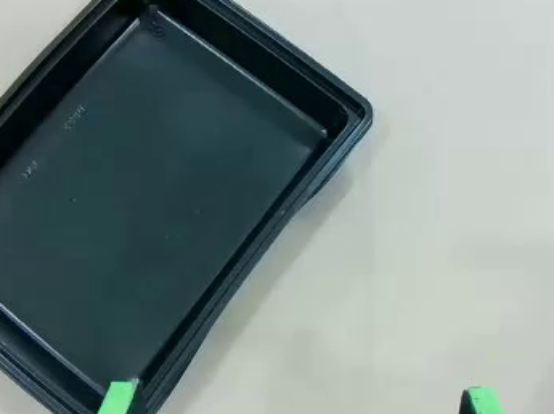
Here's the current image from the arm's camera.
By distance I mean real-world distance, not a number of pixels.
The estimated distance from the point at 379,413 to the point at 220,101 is 16.9 centimeters.
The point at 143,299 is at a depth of 25.6 centimeters.
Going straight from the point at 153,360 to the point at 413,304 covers 12.6 centimeters.
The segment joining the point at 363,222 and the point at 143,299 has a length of 11.0 centimeters.
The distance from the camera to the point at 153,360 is 24.9 centimeters.
